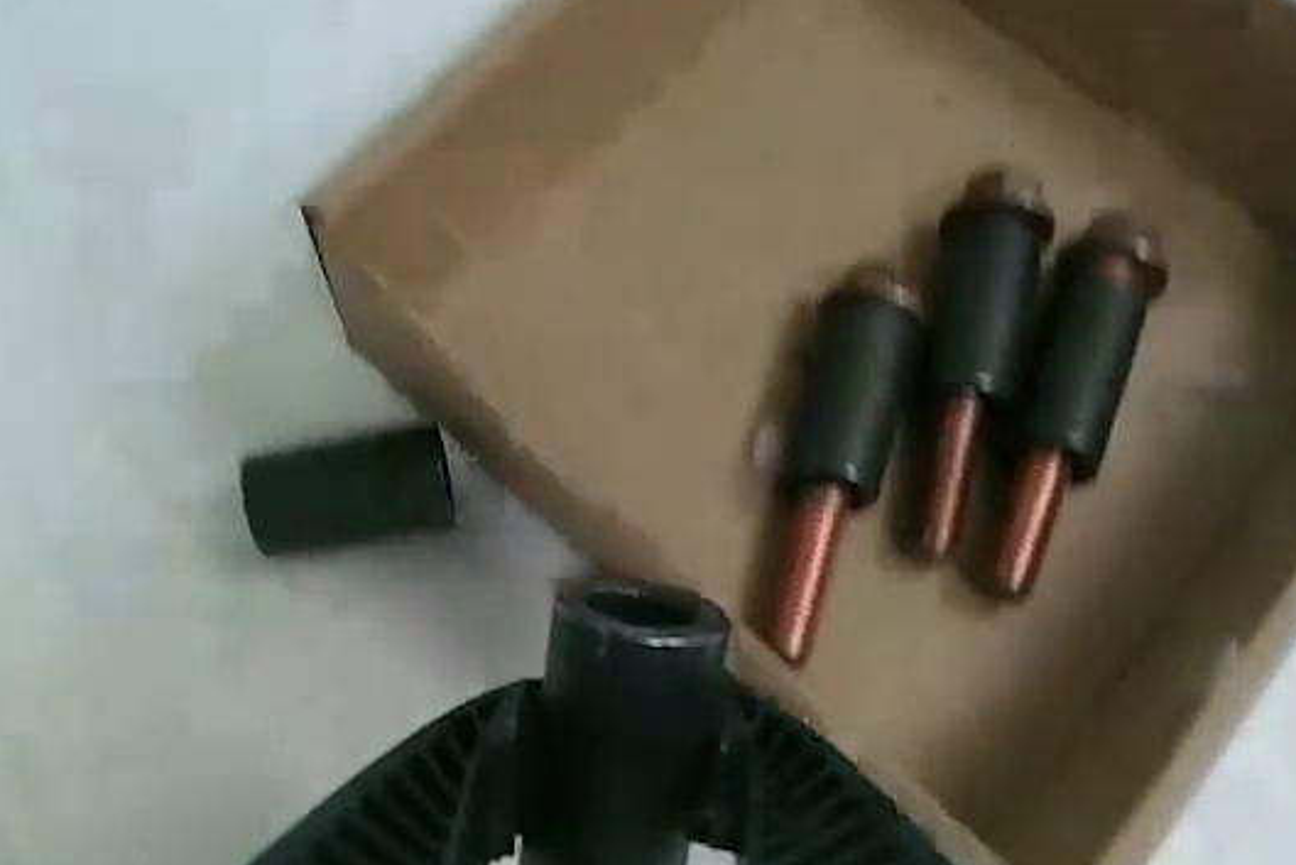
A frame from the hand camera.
Q: What is the true length of the loose sleeve at (346, 488), not its size in pixels?
Options: 6.9 cm | 3.6 cm | 1.9 cm | 1.0 cm
A: 3.6 cm
Q: I need the width of the loose sleeve at (346, 488).
A: 1.9 cm
Q: Which has the lower depth value, the cardboard box or the black sleeve at (623, 787)?
Options: the black sleeve | the cardboard box
A: the black sleeve
